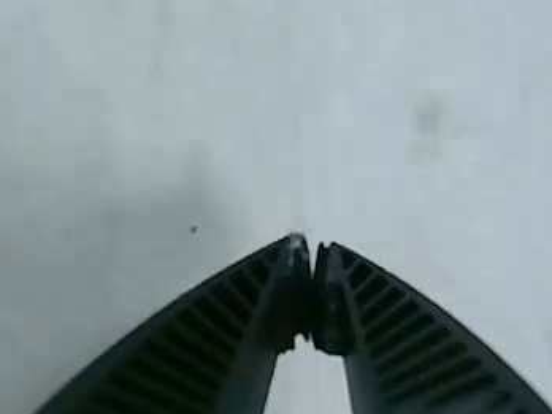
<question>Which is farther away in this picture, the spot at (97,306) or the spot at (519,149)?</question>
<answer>The spot at (519,149).</answer>
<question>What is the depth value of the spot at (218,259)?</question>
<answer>0.185m.</answer>
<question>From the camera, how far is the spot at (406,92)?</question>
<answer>0.200m.</answer>
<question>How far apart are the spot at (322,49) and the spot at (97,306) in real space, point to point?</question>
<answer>0.087m.</answer>
